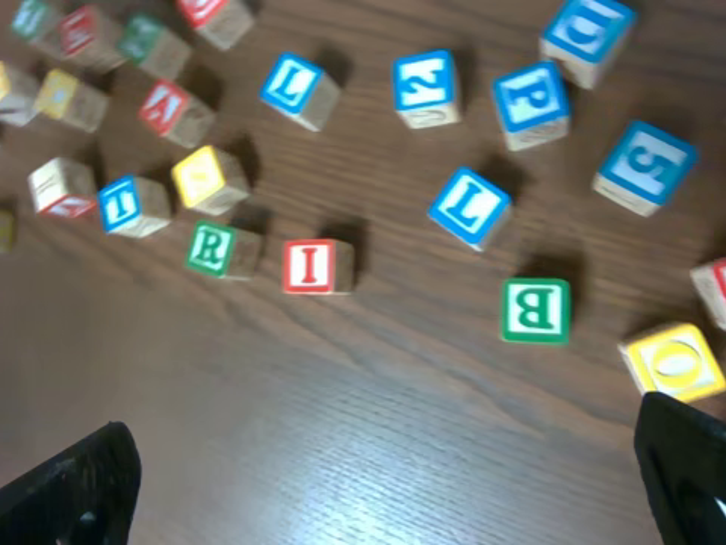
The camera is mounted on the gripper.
Prompt: Tell me if point (696,85) is beyond 420 millimeters from the camera. Reply YES or NO.
Response: NO

Prompt: Judging by depth only, is point (524,255) nearer to the viewer than point (327,29)? Reply YES or NO.
Response: YES

Prompt: Tell me how far into the scene point (351,129) sits, measured from the camera. (in millimeters) No need to be exact. Digits only.
Response: 302

Prompt: Estimate depth: point (378,112). (in millimeters) No need to be exact. Digits only.
Response: 297

